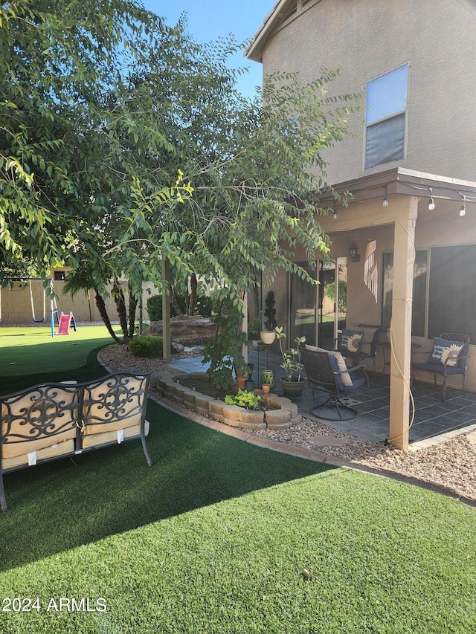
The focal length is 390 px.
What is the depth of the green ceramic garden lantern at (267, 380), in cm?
605.9
